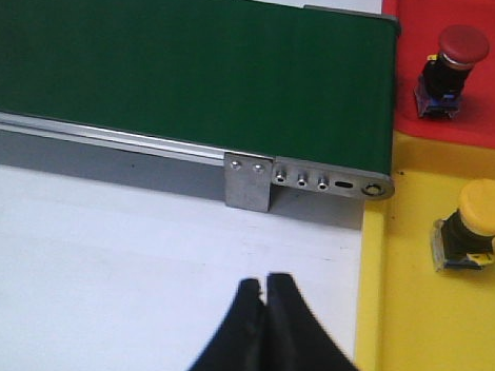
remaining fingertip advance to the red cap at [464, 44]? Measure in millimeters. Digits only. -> 303
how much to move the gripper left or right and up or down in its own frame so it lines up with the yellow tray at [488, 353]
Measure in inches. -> right 5.7, then down 6.3
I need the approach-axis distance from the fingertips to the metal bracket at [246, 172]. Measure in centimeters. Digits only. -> 23.5
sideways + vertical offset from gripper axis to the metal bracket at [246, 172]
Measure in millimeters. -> left 14, then down 52
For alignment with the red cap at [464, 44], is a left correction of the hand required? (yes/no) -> no
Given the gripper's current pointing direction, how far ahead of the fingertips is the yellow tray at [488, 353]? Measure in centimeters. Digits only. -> 18.4
